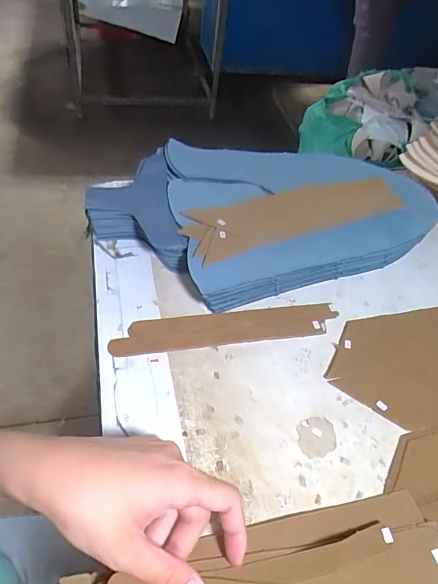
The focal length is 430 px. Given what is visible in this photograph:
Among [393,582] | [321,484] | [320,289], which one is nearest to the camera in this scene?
[393,582]

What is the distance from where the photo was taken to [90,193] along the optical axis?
1.414 feet

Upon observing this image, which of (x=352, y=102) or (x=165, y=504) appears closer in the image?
(x=165, y=504)

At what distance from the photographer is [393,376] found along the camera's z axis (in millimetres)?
379

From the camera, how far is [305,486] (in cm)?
30.9

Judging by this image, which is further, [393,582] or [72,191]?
[72,191]

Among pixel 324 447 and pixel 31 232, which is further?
pixel 31 232

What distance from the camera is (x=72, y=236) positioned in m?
1.670

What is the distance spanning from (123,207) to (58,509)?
29.2cm

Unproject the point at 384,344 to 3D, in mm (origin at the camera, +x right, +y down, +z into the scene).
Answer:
(154, 48, 402)

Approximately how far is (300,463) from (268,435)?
3.0 cm

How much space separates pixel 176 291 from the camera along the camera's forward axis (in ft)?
1.372

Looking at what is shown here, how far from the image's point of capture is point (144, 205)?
435 mm

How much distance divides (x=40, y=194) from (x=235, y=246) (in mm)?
1632

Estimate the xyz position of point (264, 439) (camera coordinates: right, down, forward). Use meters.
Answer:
(0.035, 0.113, 0.327)

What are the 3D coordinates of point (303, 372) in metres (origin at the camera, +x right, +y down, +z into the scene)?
(0.074, 0.070, 0.373)

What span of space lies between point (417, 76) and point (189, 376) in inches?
53.52

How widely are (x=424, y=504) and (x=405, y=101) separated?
3.799 feet

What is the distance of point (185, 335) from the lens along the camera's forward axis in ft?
1.234

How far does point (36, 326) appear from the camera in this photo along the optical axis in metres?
1.354

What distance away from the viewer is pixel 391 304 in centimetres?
43.9

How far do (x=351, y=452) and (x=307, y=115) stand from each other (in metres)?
1.051

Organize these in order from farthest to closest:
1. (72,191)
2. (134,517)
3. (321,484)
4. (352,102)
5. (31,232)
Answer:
1. (72,191)
2. (31,232)
3. (352,102)
4. (321,484)
5. (134,517)
